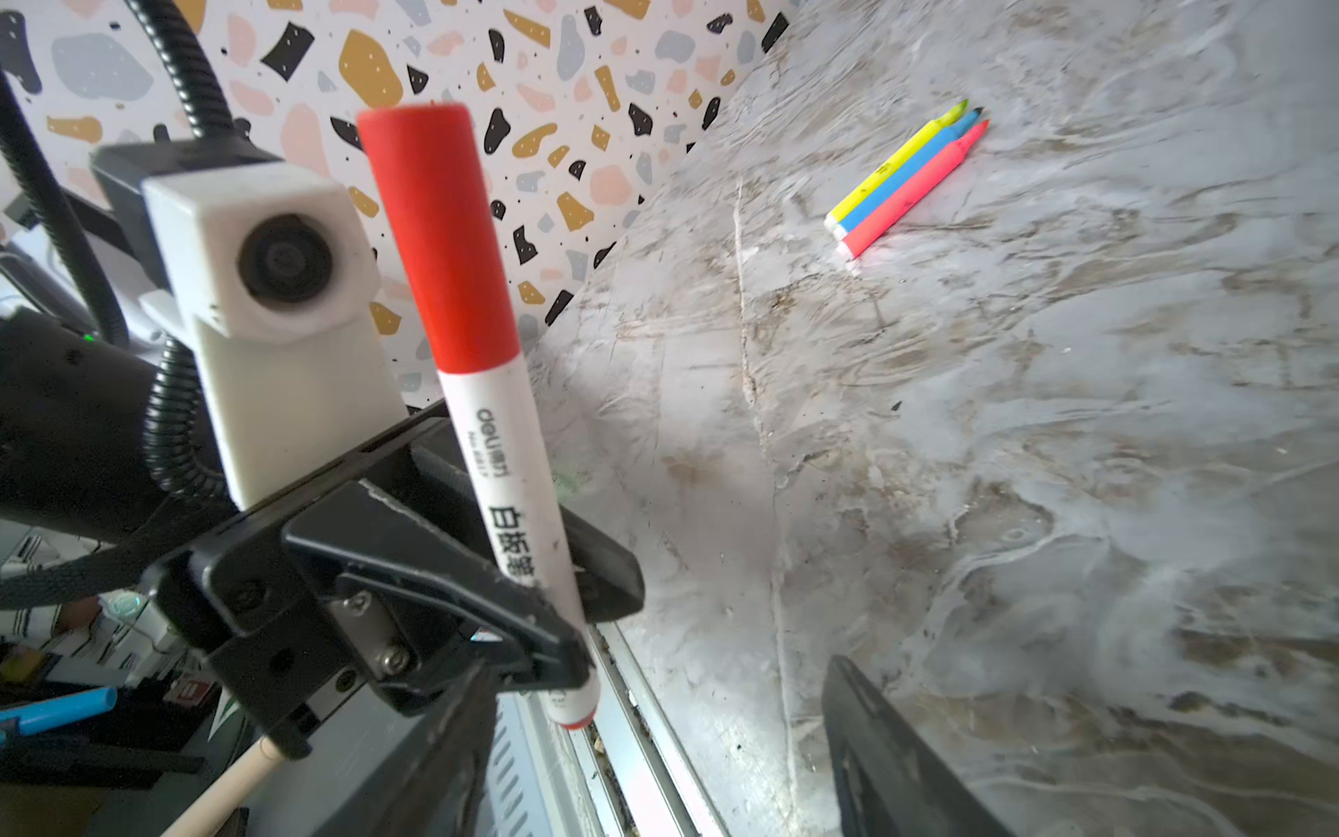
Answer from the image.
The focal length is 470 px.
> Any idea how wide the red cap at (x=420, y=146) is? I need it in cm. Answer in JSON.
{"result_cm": 1.4}
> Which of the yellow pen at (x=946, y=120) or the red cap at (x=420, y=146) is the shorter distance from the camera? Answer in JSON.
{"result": "red cap"}
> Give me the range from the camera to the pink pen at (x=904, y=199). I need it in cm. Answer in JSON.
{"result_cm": 32.8}
